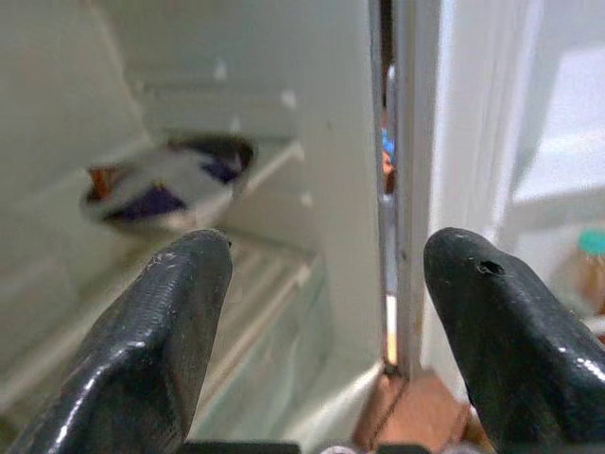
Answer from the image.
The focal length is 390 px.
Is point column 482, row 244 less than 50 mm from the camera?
No

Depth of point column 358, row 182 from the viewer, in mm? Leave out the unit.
447

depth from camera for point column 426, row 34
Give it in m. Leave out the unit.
0.322

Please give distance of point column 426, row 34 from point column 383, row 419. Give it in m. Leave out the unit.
0.566

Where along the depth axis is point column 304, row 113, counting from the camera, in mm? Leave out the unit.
420

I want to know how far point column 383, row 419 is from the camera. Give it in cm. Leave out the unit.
62.3

